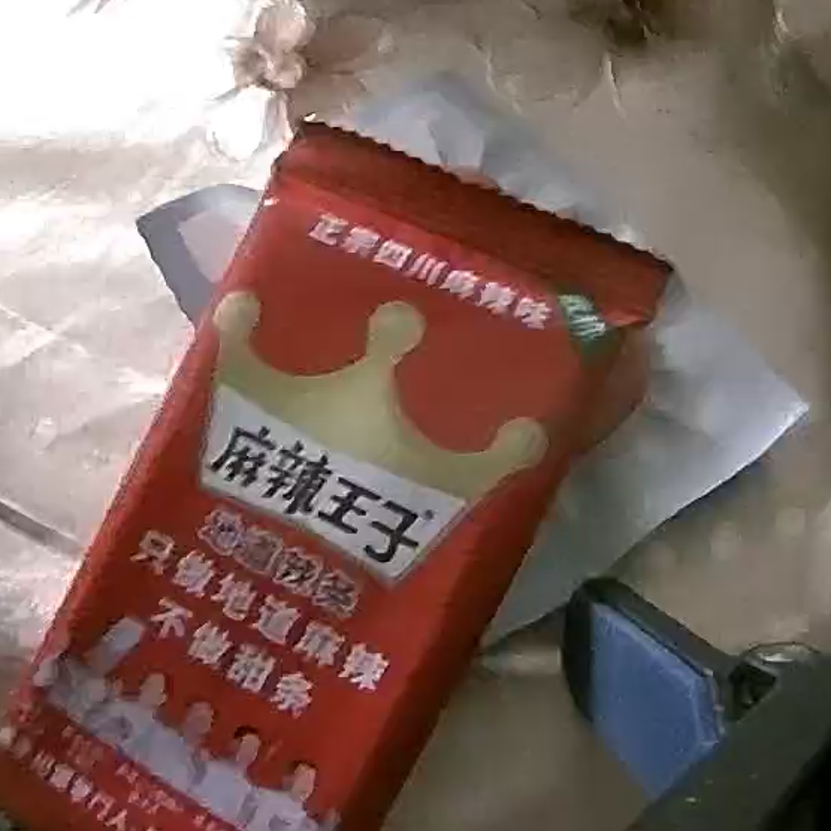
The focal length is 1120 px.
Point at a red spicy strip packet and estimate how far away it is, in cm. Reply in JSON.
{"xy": [402, 360], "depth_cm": 14.6}
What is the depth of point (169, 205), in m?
0.20
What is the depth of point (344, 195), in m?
0.16
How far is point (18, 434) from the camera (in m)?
0.18
